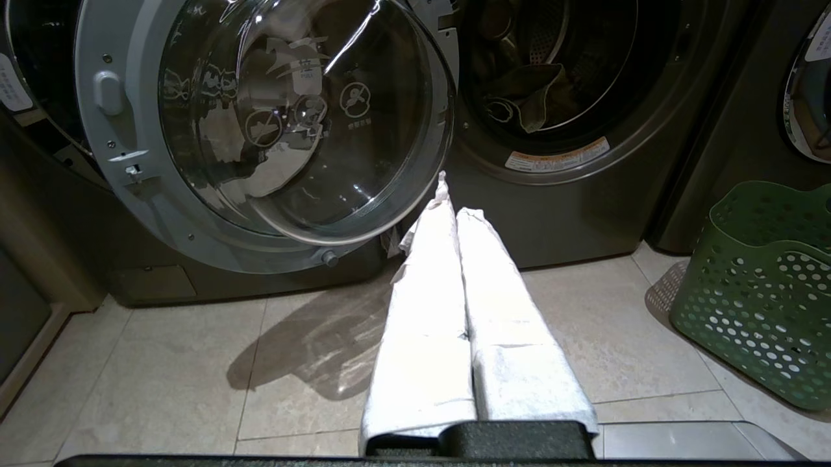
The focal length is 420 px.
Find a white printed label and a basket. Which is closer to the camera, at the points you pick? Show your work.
White printed label: at (537, 164), depth ≈ 95.6 cm
Basket: at (751, 305), depth ≈ 81.3 cm
Comparison: 81.3 < 95.6
Closer to the camera: basket
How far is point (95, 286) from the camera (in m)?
1.05
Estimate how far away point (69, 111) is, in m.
0.73
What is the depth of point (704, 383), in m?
0.90
